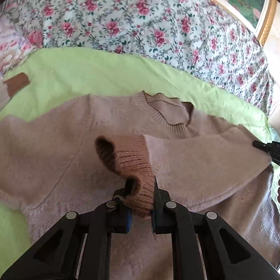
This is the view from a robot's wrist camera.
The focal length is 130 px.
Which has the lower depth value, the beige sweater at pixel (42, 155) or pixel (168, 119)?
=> The beige sweater at pixel (42, 155).
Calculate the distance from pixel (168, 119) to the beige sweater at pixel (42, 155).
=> 0.232 m.
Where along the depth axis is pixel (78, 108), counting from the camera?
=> 0.194 m.
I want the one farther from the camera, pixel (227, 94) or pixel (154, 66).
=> Pixel (227, 94).
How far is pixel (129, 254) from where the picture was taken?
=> 0.101 m.
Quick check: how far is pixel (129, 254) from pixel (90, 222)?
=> 0.083 m.
